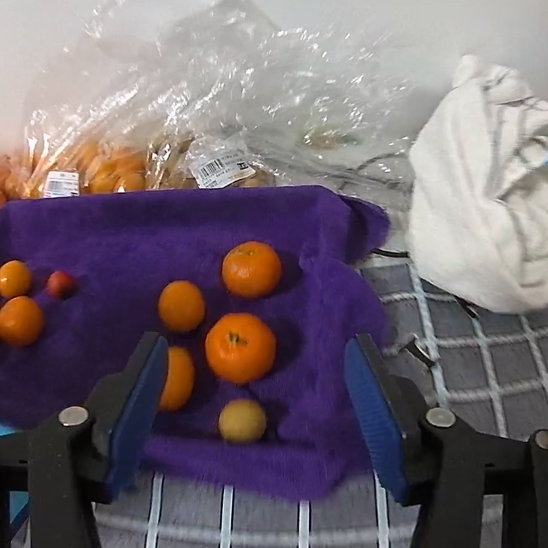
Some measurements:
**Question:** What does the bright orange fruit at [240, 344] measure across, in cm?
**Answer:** 4 centimeters

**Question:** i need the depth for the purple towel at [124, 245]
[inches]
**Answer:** 13 inches

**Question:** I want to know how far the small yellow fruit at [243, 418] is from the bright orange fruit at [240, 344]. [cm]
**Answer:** 4 centimeters

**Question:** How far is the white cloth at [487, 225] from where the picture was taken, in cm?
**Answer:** 21 centimeters

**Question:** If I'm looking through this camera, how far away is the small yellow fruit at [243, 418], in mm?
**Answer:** 192 millimeters

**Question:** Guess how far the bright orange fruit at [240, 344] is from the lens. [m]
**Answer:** 0.21 meters

